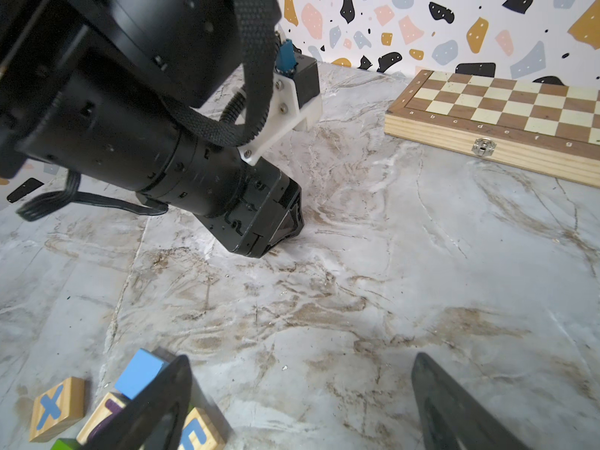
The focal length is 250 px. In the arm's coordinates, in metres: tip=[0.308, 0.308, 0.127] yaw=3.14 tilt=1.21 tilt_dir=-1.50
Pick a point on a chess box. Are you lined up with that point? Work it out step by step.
Chess box: pixel (512, 152)
Spot straight below the gripper: (330, 413)
Offset right in the image ~ 0.210 m
Offset up in the image ~ 0.207 m
Image right, in the arm's axes = (cos(yaw), sin(yaw)) = (cos(3.14), sin(3.14)) = (-1.000, 0.002)
Image up, in the arm's axes = (-sin(yaw), cos(yaw)) = (-0.002, -1.000)
Move = offset right * image right + offset up * image up = 0.210 * (-1.000, 0.002) + 0.207 * (-0.002, -1.000) = (-0.210, -0.207) m
New position = tip + move = (0.308, 0.308) + (-0.210, -0.207) = (0.098, 0.101) m
Distance to move = sqrt((-0.210)**2 + (-0.207)**2) = 0.295 m
Lined up (within 0.02 m)? 0.295 >= 0.02, so no
